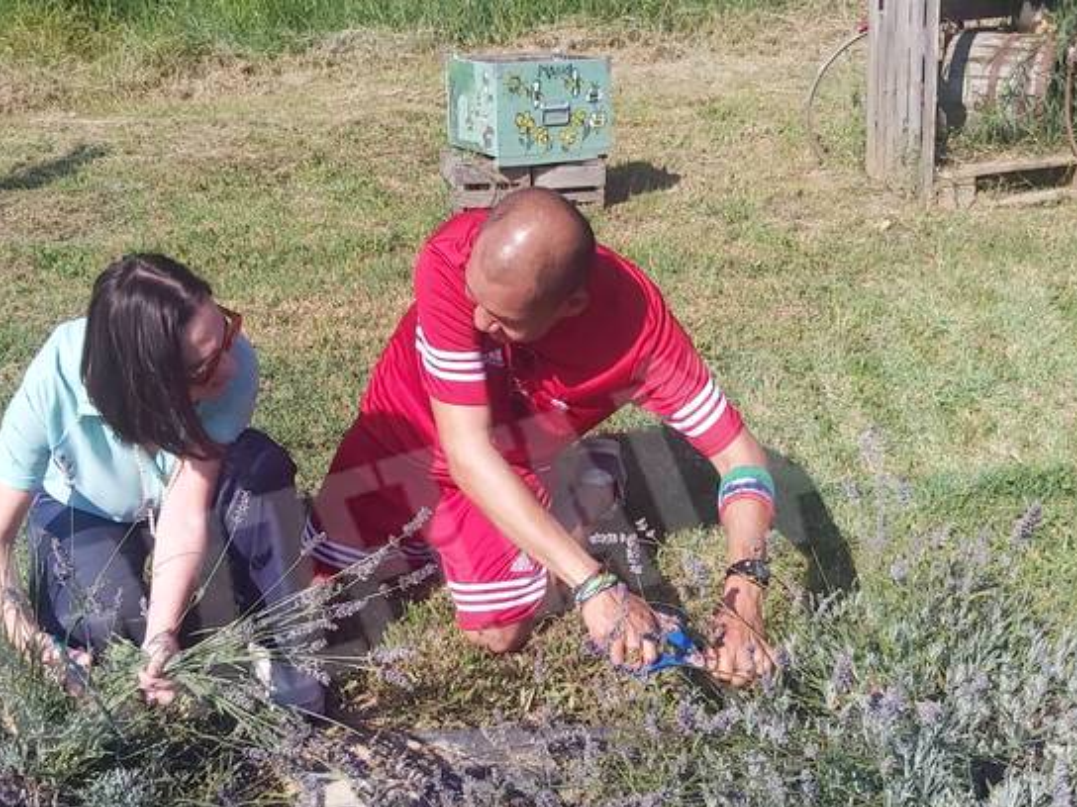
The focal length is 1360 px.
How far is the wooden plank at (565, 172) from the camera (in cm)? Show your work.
Edges: (532, 178), (606, 172)
True size: about 35.6 cm
Size in pixels = sqrt((606 - 532)^2 + (178 - 172)^2) = 74 px
Distance = focal length * true size / size in pixels = 1360 * 35.6 / 74 = 654.3 cm
